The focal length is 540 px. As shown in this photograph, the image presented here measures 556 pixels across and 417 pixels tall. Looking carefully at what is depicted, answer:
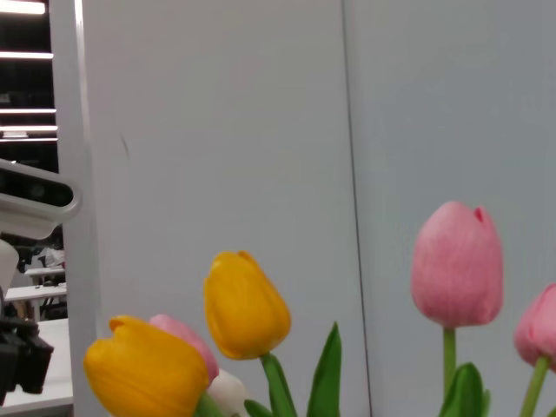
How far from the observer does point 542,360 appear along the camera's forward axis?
0.216 metres

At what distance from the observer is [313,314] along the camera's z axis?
811 mm

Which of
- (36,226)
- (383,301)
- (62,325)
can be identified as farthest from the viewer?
(62,325)

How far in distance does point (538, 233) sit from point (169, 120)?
1.553ft

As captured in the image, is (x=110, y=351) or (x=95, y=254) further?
(x=95, y=254)

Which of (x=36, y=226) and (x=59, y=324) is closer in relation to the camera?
(x=36, y=226)

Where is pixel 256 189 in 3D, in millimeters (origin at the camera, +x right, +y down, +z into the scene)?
(-10, -20, 779)

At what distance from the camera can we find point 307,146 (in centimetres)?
81.1

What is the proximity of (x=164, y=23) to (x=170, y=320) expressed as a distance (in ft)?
1.849

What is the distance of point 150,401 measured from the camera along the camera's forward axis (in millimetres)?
178

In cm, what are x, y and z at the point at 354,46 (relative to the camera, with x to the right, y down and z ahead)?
(13.8, -24.1, 83.2)

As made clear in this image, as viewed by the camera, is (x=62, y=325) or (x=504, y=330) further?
(x=62, y=325)

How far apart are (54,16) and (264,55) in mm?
698

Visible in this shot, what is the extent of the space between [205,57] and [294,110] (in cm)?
15.2

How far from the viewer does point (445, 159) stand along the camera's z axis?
0.734 meters

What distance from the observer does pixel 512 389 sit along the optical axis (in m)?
0.652

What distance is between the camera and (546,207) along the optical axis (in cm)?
59.7

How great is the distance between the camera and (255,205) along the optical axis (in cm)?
77.8

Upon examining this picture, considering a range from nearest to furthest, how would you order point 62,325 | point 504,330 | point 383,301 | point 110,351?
point 110,351
point 504,330
point 383,301
point 62,325

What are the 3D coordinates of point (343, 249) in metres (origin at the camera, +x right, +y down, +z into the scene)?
(0.123, 0.072, 0.833)

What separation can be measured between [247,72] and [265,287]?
0.604 metres

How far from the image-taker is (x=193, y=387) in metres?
0.188

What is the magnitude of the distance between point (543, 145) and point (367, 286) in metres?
0.339
